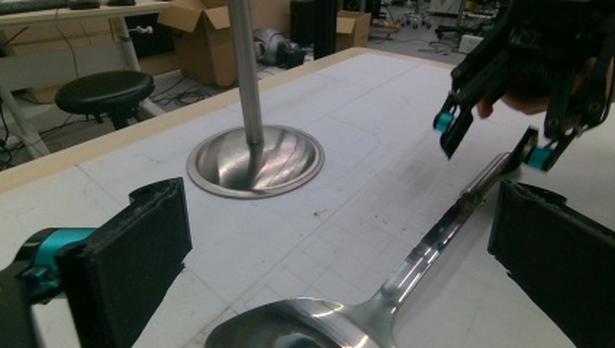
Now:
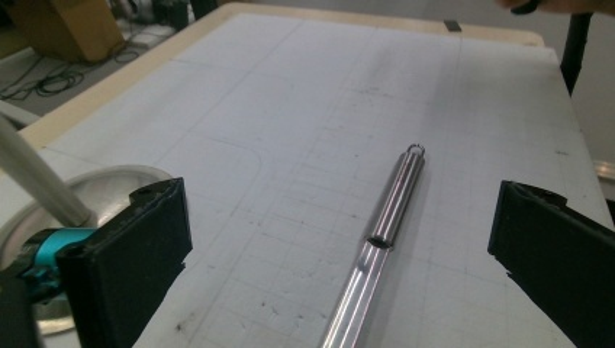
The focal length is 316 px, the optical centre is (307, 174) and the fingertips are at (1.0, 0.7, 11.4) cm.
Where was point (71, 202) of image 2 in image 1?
[260, 128]
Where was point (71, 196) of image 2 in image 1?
[260, 124]
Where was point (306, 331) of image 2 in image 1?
[408, 237]
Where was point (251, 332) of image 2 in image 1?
[367, 228]
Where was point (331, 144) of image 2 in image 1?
[437, 141]
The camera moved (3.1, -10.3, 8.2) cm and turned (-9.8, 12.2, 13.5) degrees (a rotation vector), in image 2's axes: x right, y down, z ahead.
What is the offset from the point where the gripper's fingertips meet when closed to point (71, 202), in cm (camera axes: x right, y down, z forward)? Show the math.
Same point in image 1: (260, 128)
Lens distortion: small
Without the rotation = (260, 128) rotated by (9.8, -12.2, -13.5) degrees = (167, 89)
Disparity in y = 89 - 202 = -113 px
Pixels from centre = 89 - 174 = -85 px
Depth = (focal length * move down - pixels from centre * move ahead) / disparity = (316 * (-10.3) - (-85) * 8.2) / (-113) = (-3254.8 - (-697)) / (-113) = -2557.8 / (-113) = 22.6 cm
Right of the camera ~ -17.1 cm
Down from the camera ~ 2.0 cm
From the fingertips = (right, down, depth) - fingertips = (-17.1, 2.0, 22.6) - (1.0, 0.7, 11.4) = (-18.1, 1.3, 11.2) cm
Between the fingers? no
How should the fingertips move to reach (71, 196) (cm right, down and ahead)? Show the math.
Same point in image 1: (260, 124)
Lens distortion: small
Without the rotation = (260, 124) rotated by (9.8, -12.2, -13.5) degrees = (166, 84)
Disparity in y = 84 - 196 = -112 px
Pixels from centre = 84 - 174 = -90 px
Depth = (focal length * move down - pixels from centre * move ahead) / disparity = (316 * (-10.3) - (-90) * 8.2) / (-112) = (-3254.8 - (-738)) / (-112) = -2516.8 / (-112) = 22.5 cm
Right of the camera ~ -17.0 cm
Down from the camera ~ 1.6 cm
From the fingertips = (right, down, depth) - fingertips = (-17.0, 1.6, 22.5) - (1.0, 0.7, 11.4) = (-18.0, 0.9, 11.1) cm
Between the fingers? no
